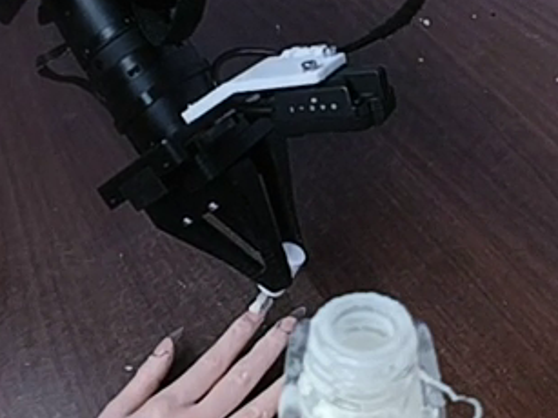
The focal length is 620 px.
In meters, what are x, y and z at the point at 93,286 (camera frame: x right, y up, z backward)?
(-0.133, -0.057, -0.428)

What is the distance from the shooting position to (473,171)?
0.442 metres

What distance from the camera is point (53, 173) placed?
19.62 inches

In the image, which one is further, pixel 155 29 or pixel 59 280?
pixel 59 280

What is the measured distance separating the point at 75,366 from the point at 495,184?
0.322 meters

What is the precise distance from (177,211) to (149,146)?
37mm

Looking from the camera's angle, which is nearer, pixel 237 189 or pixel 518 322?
pixel 237 189

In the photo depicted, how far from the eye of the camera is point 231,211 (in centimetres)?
31.5

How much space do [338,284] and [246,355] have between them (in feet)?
0.270

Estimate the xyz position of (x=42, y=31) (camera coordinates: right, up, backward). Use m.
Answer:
(-0.263, 0.186, -0.626)

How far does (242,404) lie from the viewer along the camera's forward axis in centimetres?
35.2

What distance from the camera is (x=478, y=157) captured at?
450 mm

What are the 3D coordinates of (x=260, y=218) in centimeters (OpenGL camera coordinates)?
(-0.9, -0.5, -31.4)

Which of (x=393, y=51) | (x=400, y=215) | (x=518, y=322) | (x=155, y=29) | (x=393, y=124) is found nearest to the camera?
(x=155, y=29)

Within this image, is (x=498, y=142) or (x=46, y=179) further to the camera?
(x=46, y=179)

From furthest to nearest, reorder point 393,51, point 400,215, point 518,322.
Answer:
point 393,51, point 400,215, point 518,322

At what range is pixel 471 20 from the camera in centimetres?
54.3

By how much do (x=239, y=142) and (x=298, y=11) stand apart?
0.331 meters

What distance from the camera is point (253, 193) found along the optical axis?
30.8 cm

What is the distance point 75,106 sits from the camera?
54.5 centimetres

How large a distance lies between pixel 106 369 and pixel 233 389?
0.096 metres

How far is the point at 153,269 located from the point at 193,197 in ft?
0.466

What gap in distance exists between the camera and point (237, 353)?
14.40 inches
